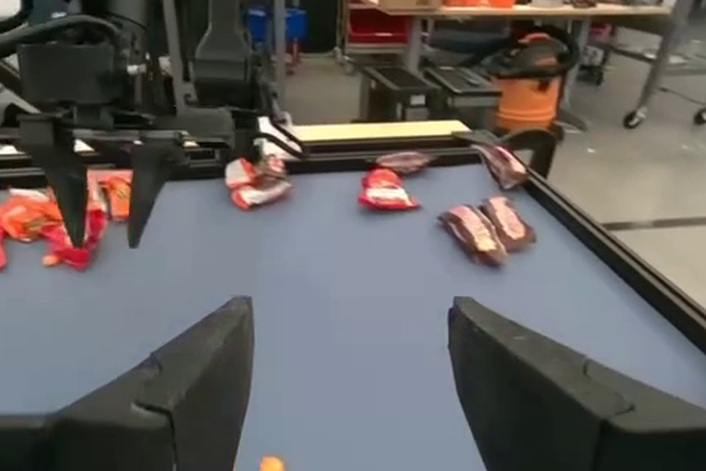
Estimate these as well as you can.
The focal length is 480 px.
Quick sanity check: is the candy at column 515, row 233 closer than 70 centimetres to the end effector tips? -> yes
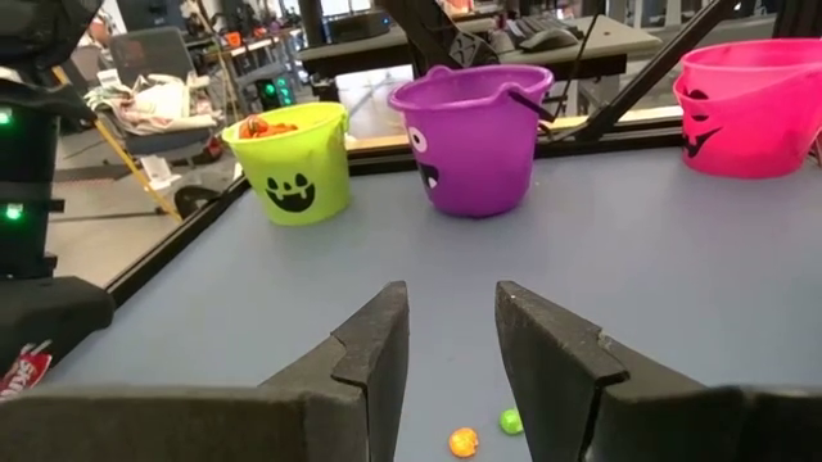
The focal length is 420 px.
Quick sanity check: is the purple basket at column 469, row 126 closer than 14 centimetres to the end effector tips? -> no
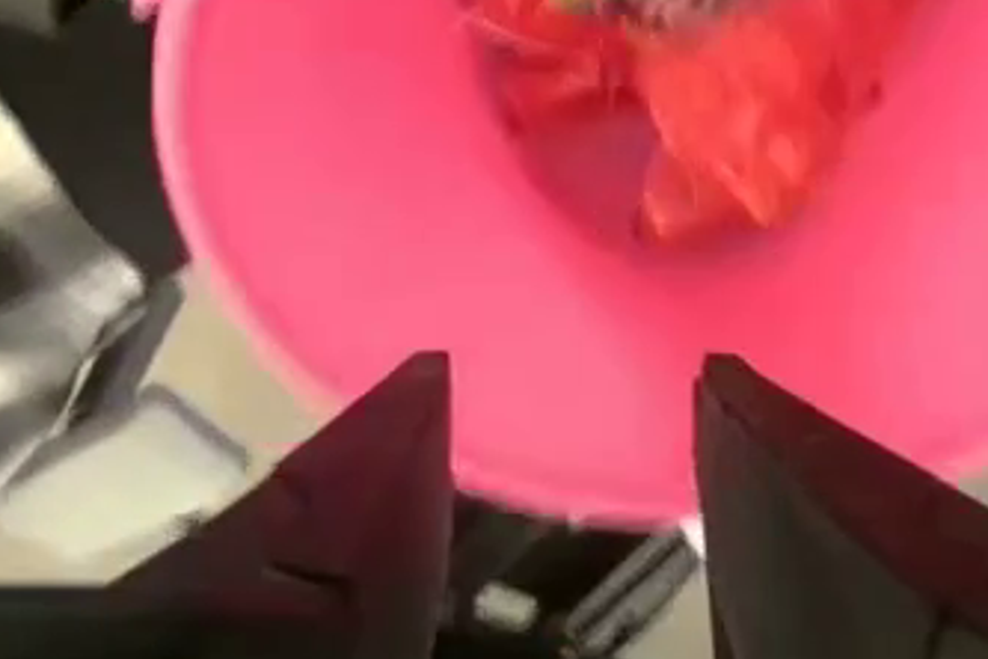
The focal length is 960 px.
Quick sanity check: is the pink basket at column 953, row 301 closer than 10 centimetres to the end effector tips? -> yes
